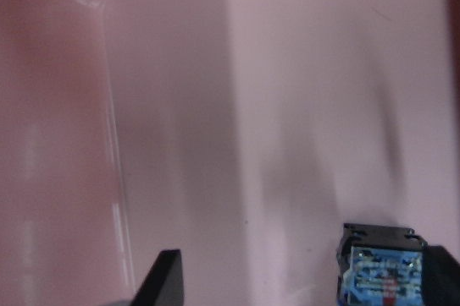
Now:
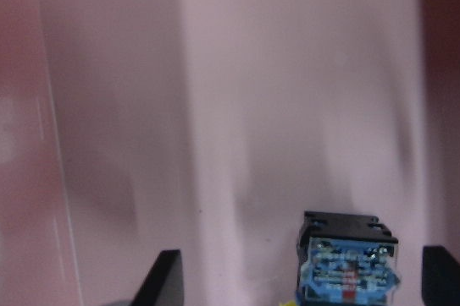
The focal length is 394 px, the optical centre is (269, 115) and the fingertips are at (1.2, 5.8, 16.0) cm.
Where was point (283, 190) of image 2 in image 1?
[323, 203]
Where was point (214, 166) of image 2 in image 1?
[259, 179]
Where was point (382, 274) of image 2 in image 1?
[420, 282]
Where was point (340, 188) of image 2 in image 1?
[379, 203]
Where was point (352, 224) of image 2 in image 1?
[391, 235]
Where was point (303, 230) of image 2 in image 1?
[344, 240]
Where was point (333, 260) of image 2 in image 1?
[373, 268]
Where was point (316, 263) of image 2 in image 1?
[357, 271]
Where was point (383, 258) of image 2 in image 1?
[420, 266]
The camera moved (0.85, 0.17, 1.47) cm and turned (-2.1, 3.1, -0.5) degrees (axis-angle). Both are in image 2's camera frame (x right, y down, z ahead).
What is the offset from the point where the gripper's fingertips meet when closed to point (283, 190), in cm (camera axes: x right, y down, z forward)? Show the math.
Match in image 1: (323, 203)
Lens distortion: small
Without the rotation = (323, 203) rotated by (2.1, -3.1, 0.5) degrees = (300, 188)
Parallax in x = 300 - 283 = 17 px
Pixels from centre = 300 - 269 = 31 px
Depth = (focal length * move right - pixels from centre * move ahead) / parallax = (394 * 0.85 - 31 * 1.47) / 17 = (334.9 - 45.57) / 17 = 289.33 / 17 = 17.0 cm
Right of the camera = (x - centre x) * depth / focal length = (283 - 269) * 17.0 / 394 = 0.6 cm
Down from the camera = (y - centre y) * depth / focal length = (190 - 115) * 17.0 / 394 = 3.2 cm
Offset = (right, down, depth) - fingertips = (0.6, 3.2, 17.0) - (1.2, 5.8, 16.0) = (-0.6, -2.6, 1.0) cm
If I closed now, would that point be between the fingertips? no
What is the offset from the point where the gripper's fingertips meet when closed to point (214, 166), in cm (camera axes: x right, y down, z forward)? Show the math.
Match in image 1: (259, 179)
Lens distortion: small
Without the rotation = (259, 179) rotated by (2.1, -3.1, 0.5) degrees = (237, 164)
Parallax in x = 237 - 214 = 23 px
Pixels from centre = 237 - 269 = -32 px
Depth = (focal length * move right - pixels from centre * move ahead) / parallax = (394 * 0.85 - (-32) * 1.47) / 23 = (334.9 - (-47.04)) / 23 = 381.94 / 23 = 16.6 cm
Right of the camera = (x - centre x) * depth / focal length = (214 - 269) * 16.6 / 394 = -2.3 cm
Down from the camera = (y - centre y) * depth / focal length = (166 - 115) * 16.6 / 394 = 2.1 cm
Offset = (right, down, depth) - fingertips = (-2.3, 2.1, 16.6) - (1.2, 5.8, 16.0) = (-3.5, -3.7, 0.6) cm
If I closed now, would that point be between the fingertips? no
